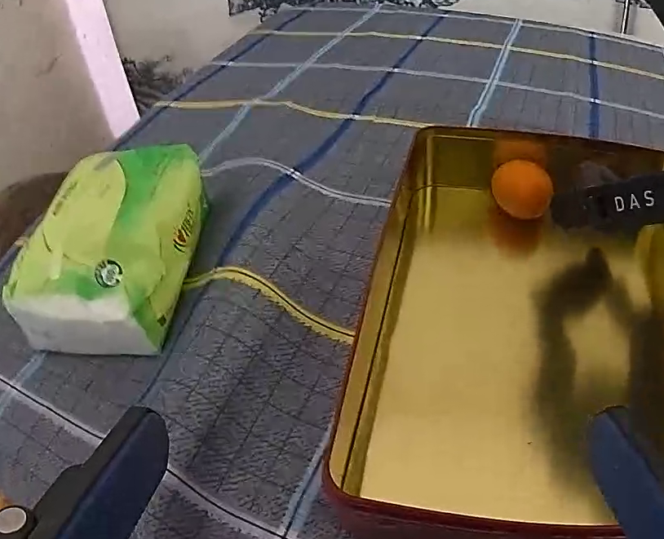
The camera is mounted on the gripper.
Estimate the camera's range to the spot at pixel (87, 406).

24.5 cm

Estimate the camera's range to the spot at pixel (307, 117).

43.1 cm

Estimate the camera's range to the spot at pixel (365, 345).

20.7 cm

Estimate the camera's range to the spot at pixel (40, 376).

26.2 cm

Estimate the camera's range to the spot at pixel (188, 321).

25.5 cm

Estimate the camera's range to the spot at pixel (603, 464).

9.3 cm

